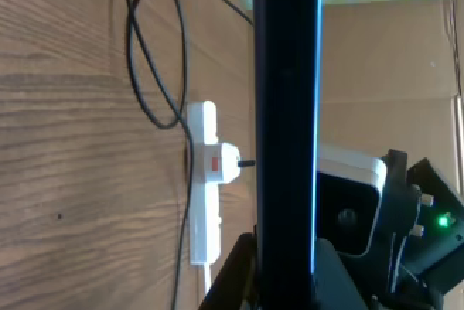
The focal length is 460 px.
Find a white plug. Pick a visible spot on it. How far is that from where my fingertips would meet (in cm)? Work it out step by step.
Where the fingertips would meet: at (287, 258), depth ≈ 9.5 cm
White plug: at (217, 156), depth ≈ 56.8 cm
Ahead = object depth - fingertip depth = 56.8 - 9.5 = 47.3 cm
Right of the fingertips ≈ -9.2 cm
Down from the fingertips ≈ 4.1 cm
Straight-line distance = √(ahead² + right² + down²) = √(47.3² + (-9.2)² + 4.1²) = 48.4 cm
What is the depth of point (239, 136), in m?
0.871
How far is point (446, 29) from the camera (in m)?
0.967
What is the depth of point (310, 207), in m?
0.073
